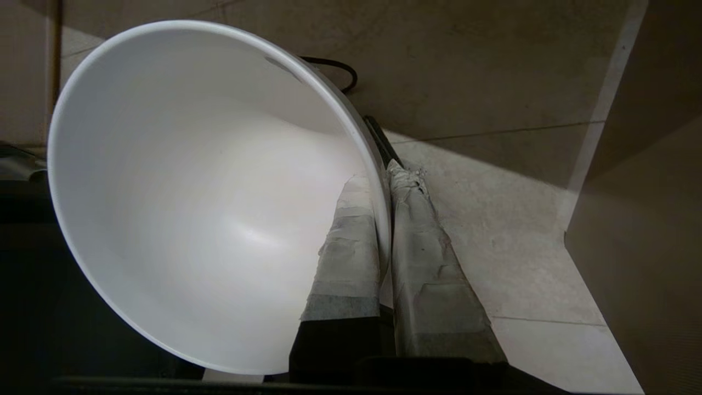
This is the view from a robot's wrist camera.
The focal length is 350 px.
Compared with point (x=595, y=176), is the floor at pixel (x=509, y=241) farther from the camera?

Yep

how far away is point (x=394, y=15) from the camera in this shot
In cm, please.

I'd say 63 cm.

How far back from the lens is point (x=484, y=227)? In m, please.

Approximately 0.64 m.

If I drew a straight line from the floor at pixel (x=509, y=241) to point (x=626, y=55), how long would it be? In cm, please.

Looks like 33 cm.

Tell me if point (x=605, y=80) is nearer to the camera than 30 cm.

Nope

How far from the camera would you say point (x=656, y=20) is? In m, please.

0.41 m or so.

